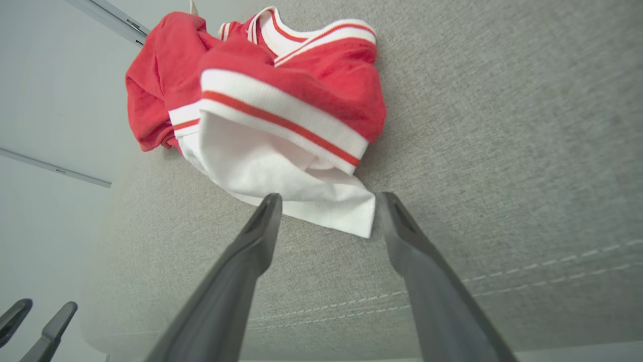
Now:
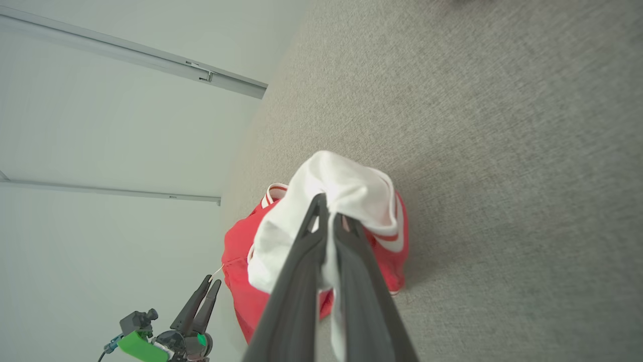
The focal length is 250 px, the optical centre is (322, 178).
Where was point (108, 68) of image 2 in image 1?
out of view
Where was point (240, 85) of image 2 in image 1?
hidden
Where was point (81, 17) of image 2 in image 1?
out of view
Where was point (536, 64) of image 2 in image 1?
out of view
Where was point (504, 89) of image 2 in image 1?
out of view
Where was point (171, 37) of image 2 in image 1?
out of view
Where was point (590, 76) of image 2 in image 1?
out of view
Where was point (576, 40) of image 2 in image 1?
out of view
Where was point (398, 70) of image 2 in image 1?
out of view
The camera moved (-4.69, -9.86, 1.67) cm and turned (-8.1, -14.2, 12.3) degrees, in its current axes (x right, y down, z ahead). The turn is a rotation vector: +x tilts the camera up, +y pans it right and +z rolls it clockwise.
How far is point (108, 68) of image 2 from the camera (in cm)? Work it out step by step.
Same point in image 1: out of view, so can't triangulate
Depth: about 60.8 cm
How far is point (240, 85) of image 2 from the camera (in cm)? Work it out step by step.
Same point in image 1: hidden, so can't triangulate
Depth: about 78.5 cm
